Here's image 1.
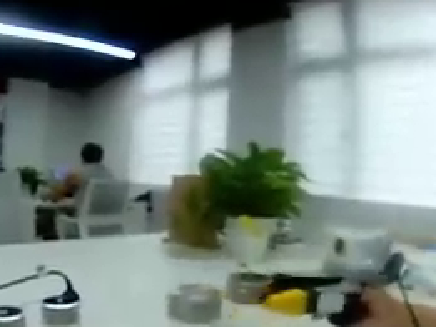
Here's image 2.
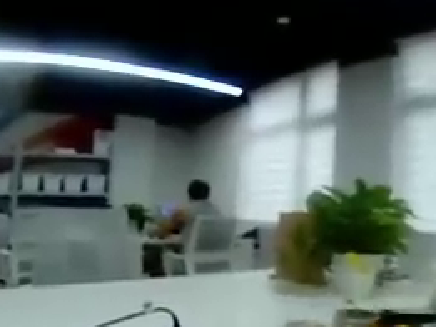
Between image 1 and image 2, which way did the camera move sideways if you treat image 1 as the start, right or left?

left

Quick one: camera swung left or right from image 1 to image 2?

left

